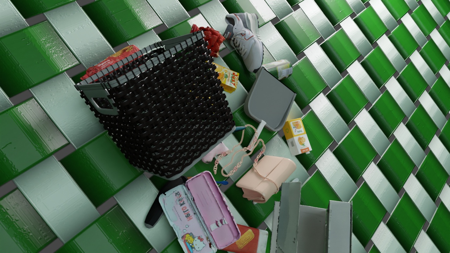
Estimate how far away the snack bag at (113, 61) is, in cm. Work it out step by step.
Edge pixels: (80, 78), (138, 47)
Physical size across the line of sight ≈ 17.4 cm
Size in pixels = √((138 − 80)² + (78 − 47)²) = 66 px
Focal length ≈ 320 px
Depth = focal length × physical size ÷ size in pixels = 320 × 17.4 ÷ 66 = 84.4 cm
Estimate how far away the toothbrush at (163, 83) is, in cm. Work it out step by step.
Edge pixels: (146, 83), (180, 83)
Physical size across the line of sight ≈ 9.9 cm
Size in pixels = 180 − 146 = 34 px
Depth = focal length × physical size ÷ size in pixels = 320 × 9.9 ÷ 34 = 93.2 cm
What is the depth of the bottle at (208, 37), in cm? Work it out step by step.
Edge pixels: (192, 25), (218, 55)
Physical size across the line of sight ≈ 12.5 cm
Size in pixels = √((218 − 192)² + (55 − 25)²) = 40 px
Depth = focal length × physical size ÷ size in pixels = 320 × 12.5 ÷ 40 = 100.0 cm
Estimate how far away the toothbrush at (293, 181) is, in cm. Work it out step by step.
Edge pixels: (252, 203), (298, 178)
Physical size across the line of sight ≈ 16.3 cm
Size in pixels = √((298 − 252)² + (203 − 178)²) = 52 px
Depth = focal length × physical size ÷ size in pixels = 320 × 16.3 ÷ 52 = 100.3 cm
